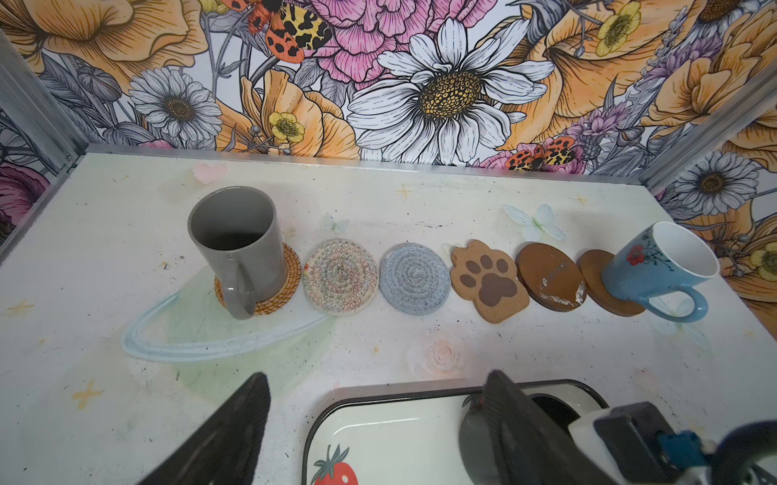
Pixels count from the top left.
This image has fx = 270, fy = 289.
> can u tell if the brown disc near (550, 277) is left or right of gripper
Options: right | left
right
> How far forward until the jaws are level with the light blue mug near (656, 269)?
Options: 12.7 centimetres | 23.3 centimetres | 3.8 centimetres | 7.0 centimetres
23.3 centimetres
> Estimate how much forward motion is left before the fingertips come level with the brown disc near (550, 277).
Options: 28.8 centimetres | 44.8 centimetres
28.8 centimetres
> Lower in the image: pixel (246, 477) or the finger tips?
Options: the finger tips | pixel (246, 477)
pixel (246, 477)
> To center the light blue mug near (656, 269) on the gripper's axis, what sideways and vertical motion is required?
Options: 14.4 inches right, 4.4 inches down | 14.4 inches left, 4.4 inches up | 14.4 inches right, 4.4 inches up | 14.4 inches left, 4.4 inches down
14.4 inches right, 4.4 inches down
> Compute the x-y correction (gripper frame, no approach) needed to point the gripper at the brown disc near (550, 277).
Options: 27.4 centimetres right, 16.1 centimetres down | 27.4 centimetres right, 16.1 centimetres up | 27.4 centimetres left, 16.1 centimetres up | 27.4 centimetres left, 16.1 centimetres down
27.4 centimetres right, 16.1 centimetres down
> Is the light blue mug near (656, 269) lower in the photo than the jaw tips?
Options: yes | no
no
